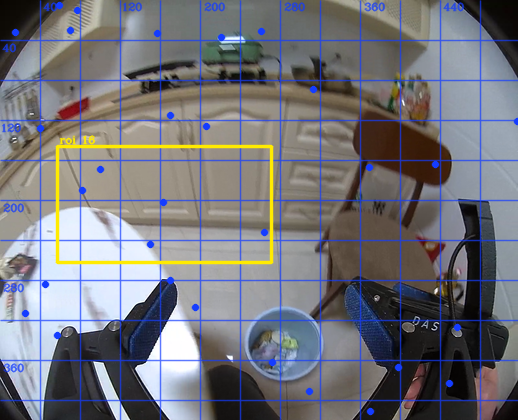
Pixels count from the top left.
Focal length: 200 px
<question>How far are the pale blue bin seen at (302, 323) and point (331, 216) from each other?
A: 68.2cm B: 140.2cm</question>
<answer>A</answer>
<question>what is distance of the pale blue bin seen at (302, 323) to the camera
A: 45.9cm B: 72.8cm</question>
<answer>B</answer>
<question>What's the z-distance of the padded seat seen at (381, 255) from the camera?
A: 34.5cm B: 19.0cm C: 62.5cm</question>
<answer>C</answer>
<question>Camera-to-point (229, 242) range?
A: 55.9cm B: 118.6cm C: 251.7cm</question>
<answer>B</answer>
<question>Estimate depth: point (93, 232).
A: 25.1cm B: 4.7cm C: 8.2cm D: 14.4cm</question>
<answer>A</answer>
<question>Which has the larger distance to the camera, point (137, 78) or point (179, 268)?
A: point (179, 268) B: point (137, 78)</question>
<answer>A</answer>
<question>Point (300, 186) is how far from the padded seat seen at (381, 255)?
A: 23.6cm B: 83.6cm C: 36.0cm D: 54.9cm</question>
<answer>D</answer>
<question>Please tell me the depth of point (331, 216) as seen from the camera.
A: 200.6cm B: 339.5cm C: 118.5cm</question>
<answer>C</answer>
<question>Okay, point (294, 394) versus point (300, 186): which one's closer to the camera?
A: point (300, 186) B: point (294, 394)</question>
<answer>B</answer>
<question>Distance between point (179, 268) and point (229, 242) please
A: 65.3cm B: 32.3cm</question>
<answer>B</answer>
